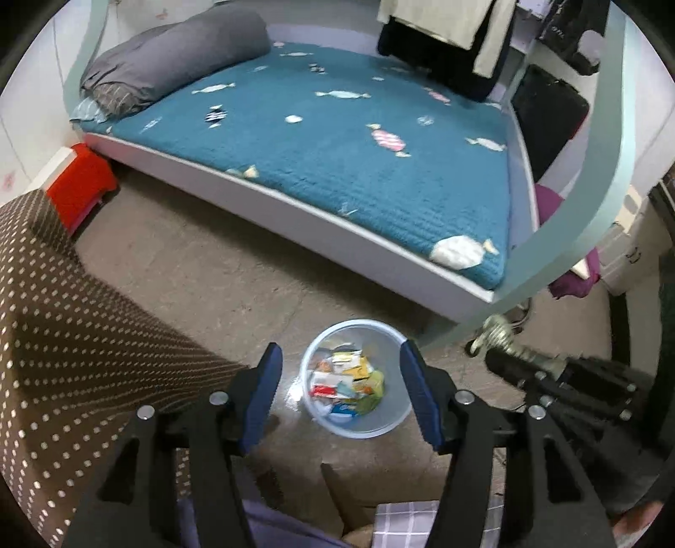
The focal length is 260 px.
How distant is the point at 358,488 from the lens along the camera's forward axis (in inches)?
23.00

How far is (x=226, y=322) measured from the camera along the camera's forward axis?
0.764 m

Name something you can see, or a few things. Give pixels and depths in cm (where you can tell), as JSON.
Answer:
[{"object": "teal candy-print cover", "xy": [337, 139], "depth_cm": 55.2}, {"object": "pale blue trash bin", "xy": [386, 426], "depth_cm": 45.4}, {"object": "brown dotted cloth", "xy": [63, 337]}, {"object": "red box", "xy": [80, 189]}]

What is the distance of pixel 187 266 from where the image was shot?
0.827 meters

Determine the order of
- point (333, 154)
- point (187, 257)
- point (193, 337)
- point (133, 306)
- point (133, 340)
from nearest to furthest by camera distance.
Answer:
1. point (133, 340)
2. point (133, 306)
3. point (333, 154)
4. point (193, 337)
5. point (187, 257)

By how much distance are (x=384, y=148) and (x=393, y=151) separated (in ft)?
0.082

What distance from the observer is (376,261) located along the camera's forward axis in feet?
1.677

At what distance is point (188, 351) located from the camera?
33.6 cm

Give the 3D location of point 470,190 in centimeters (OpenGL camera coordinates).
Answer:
(29.8, 20.8, -51.4)

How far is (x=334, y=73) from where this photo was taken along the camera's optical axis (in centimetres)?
80.8

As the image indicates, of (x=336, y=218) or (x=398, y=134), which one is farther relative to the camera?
(x=398, y=134)

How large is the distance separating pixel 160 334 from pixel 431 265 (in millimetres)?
444

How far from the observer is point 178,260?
0.833 metres

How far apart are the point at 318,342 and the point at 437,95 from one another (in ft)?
3.410

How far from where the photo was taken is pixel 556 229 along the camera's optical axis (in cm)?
29.0

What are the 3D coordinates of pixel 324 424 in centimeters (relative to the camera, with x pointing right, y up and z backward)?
(-2.9, -27.1, -44.0)

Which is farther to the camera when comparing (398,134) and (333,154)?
(398,134)

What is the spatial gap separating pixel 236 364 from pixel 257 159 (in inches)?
18.94
